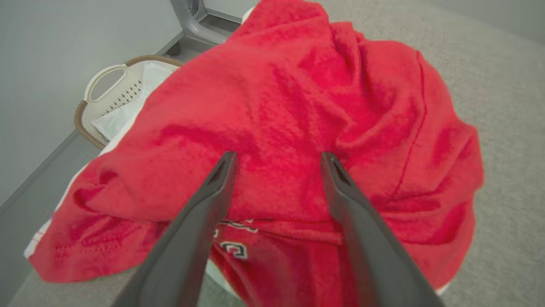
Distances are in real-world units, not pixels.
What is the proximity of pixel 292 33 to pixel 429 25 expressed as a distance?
17.6 cm

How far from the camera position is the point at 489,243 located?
0.108 m

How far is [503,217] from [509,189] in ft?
0.066

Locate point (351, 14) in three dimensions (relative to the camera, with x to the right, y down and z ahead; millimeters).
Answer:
(90, -155, 245)

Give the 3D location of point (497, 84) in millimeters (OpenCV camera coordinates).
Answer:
(184, -50, 165)

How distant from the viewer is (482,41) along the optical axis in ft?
0.660

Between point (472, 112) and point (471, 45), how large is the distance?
9.5 cm

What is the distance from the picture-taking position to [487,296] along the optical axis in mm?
97

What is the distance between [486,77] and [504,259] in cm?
14.7

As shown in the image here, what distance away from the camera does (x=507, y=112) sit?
0.150 metres

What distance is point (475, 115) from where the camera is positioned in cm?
15.0

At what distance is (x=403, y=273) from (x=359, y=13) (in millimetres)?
279

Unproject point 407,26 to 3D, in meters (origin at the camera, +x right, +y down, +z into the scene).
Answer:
(0.143, -0.129, 0.222)

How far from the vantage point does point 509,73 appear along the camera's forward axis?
0.569 feet

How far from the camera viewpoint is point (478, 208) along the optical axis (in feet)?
0.385

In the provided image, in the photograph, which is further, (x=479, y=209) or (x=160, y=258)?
(x=479, y=209)

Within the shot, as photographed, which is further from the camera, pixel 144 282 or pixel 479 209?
pixel 479 209

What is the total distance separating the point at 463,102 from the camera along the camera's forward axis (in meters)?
0.156

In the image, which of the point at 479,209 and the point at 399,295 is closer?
the point at 399,295

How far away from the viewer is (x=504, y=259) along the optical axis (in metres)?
0.104

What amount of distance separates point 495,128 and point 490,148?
2.0 cm
